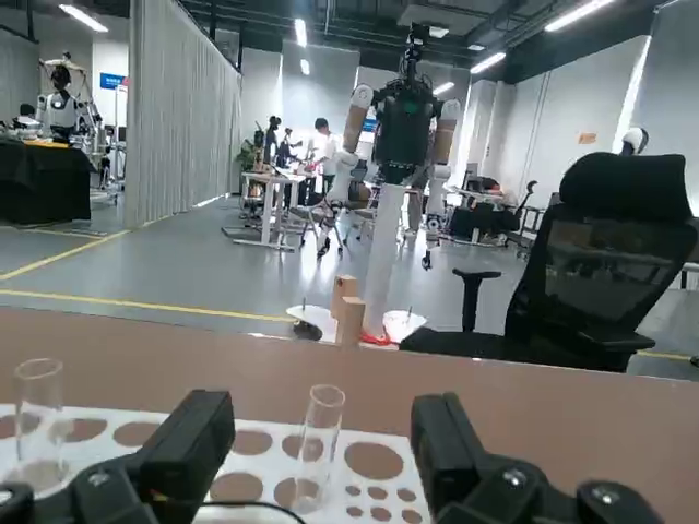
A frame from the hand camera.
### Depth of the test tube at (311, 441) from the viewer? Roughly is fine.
Depth: 0.2 meters.

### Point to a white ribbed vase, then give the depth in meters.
I don't see a white ribbed vase.

